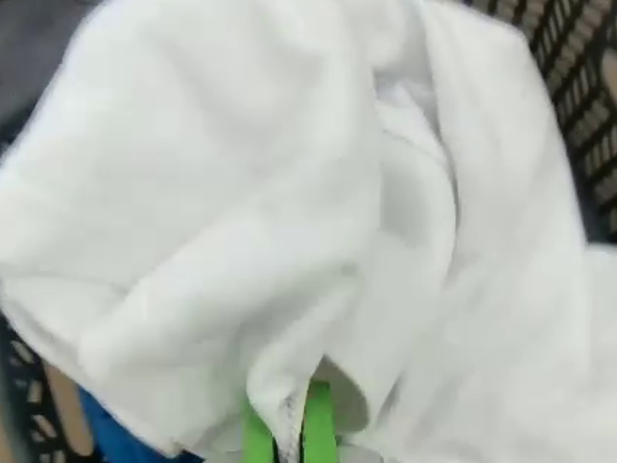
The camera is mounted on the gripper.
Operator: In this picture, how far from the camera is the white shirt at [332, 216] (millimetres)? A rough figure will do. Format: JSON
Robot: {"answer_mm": 127}
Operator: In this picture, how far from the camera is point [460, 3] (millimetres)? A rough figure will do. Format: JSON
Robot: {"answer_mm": 247}
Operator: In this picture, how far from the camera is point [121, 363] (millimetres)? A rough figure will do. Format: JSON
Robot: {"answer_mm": 129}
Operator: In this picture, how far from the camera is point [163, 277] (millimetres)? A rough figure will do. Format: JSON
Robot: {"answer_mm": 129}
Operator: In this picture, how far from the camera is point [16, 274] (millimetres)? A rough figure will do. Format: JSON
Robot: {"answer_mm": 140}
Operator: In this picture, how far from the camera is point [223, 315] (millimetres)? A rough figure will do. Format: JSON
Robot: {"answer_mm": 126}
